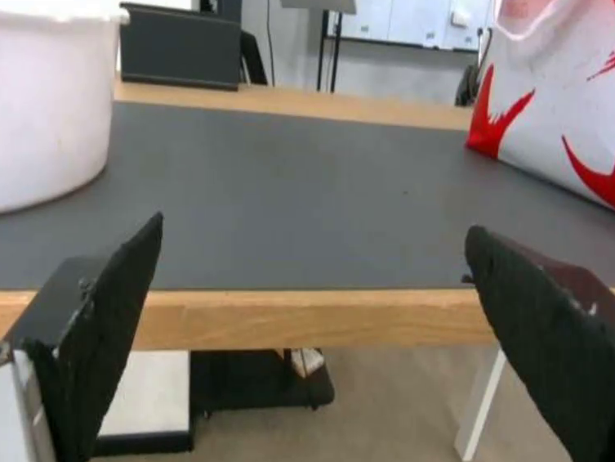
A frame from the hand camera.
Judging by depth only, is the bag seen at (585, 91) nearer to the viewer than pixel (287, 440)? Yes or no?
Yes.
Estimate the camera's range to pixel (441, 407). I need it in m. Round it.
Around 1.38 meters.
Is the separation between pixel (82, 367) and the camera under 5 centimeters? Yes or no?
No.
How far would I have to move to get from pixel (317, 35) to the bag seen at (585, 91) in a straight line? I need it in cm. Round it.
Around 280 centimeters.
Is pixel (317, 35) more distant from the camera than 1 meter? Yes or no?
Yes.
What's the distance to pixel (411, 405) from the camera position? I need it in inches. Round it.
Around 54 inches.
